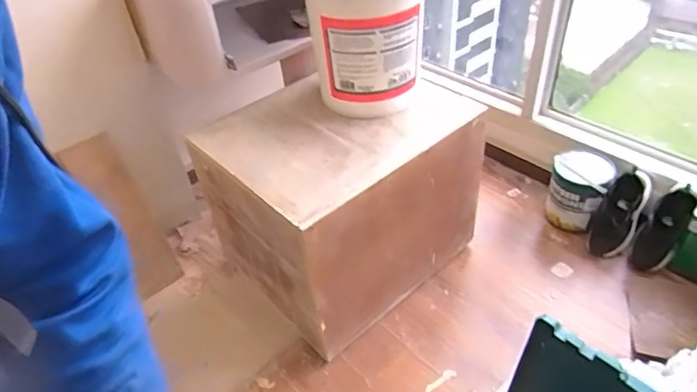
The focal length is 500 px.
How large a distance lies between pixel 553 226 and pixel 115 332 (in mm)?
1518

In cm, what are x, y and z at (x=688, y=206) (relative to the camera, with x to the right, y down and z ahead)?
(92.5, 3.0, 135.8)

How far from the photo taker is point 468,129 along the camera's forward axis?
1285mm

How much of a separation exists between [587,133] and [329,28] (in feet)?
3.28

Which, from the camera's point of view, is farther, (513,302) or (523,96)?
(523,96)

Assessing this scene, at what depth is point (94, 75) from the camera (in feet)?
4.54

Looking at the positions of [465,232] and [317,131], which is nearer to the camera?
[317,131]

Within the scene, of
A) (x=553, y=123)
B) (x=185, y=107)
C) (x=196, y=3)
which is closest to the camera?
(x=196, y=3)

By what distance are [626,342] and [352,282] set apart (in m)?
0.76

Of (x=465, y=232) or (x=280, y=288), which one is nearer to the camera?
(x=280, y=288)

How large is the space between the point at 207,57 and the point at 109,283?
0.93 meters

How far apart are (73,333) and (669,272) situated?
1.57 metres

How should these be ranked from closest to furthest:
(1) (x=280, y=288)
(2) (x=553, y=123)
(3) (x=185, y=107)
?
(1) (x=280, y=288)
(3) (x=185, y=107)
(2) (x=553, y=123)

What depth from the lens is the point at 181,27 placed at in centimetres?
115.7

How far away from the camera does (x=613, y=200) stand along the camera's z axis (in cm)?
148.0

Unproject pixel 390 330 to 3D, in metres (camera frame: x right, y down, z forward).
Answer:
(0.115, 0.371, 1.379)

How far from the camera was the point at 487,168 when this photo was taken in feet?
6.40

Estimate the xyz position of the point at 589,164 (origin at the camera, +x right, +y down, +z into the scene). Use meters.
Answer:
(0.772, -0.100, 1.600)

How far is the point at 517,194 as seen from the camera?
1.75 metres

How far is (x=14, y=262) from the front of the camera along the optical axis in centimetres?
29.7

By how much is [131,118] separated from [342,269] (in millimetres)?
789

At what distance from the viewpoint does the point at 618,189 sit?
1486mm

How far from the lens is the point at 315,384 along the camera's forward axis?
1266 millimetres
